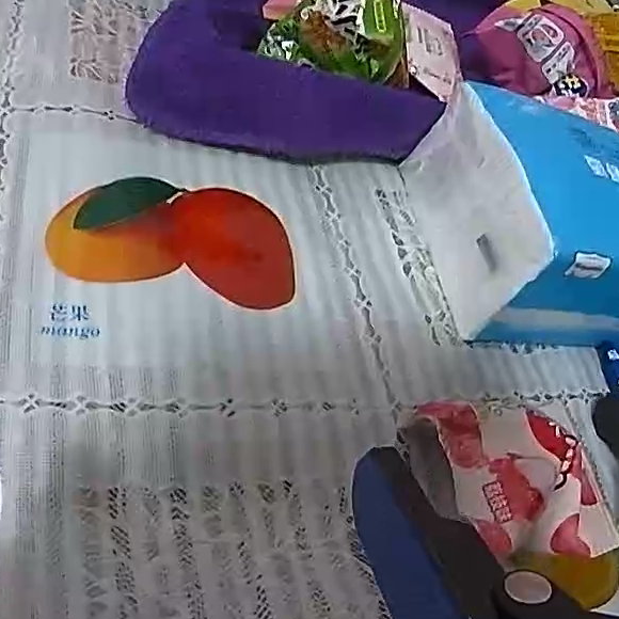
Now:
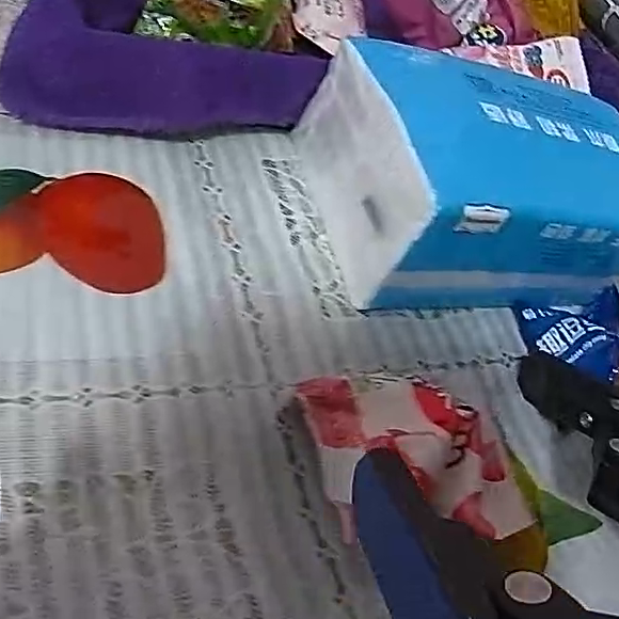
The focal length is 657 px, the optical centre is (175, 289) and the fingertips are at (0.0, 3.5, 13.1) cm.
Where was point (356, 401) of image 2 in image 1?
[480, 425]
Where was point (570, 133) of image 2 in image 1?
out of view
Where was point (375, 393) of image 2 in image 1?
[495, 419]
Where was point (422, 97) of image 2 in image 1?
[536, 147]
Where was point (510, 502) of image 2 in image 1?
[602, 524]
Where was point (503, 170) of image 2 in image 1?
[604, 221]
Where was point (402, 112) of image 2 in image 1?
[523, 161]
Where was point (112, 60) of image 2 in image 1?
[238, 78]
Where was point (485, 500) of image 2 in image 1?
[582, 522]
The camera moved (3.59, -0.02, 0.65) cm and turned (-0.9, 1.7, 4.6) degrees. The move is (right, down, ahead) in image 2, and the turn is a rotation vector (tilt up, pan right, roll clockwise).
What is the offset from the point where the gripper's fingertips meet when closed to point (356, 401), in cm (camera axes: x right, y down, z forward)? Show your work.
Same point in image 1: (480, 425)
Lens distortion: too large to triangulate
Depth by eye ≈ 16.1 cm
Right of the camera ≈ 4.6 cm
Down from the camera ≈ 2.8 cm
From the fingertips = (right, down, depth) − fingertips = (4.6, 2.8, 16.1) − (0.0, 3.5, 13.1) = (4.6, -0.7, 3.0) cm
Between the fingers? no
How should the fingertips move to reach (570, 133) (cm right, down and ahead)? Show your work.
Same point in image 1: out of view, so can't triangulate
Depth by eye ≈ 21.0 cm
Right of the camera ≈ 14.9 cm
Down from the camera ≈ -5.8 cm
From the fingertips = (right, down, depth) − fingertips = (14.9, -5.8, 21.0) − (0.0, 3.5, 13.1) = (14.9, -9.3, 7.9) cm
Between the fingers? no
